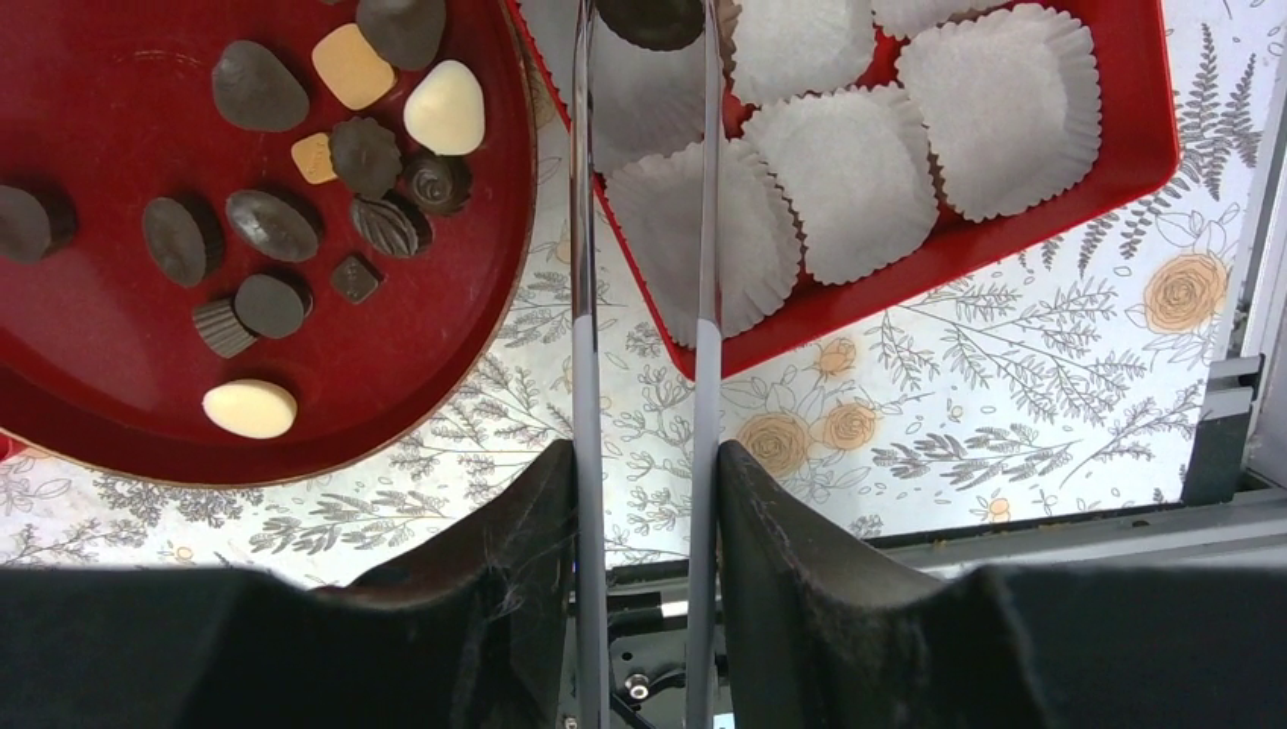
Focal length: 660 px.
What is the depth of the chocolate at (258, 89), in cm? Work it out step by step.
Physical size ≈ 3.0 cm
Opposite edges: (228, 120), (283, 65)
Apparent size = √((283 - 228)² + (120 - 65)²) = 78 px
Depth = focal length × physical size / apparent size = 660 × 3.0 / 78 = 25.4 cm
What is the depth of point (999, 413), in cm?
34.1
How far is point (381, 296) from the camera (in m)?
0.30
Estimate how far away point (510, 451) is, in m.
0.34
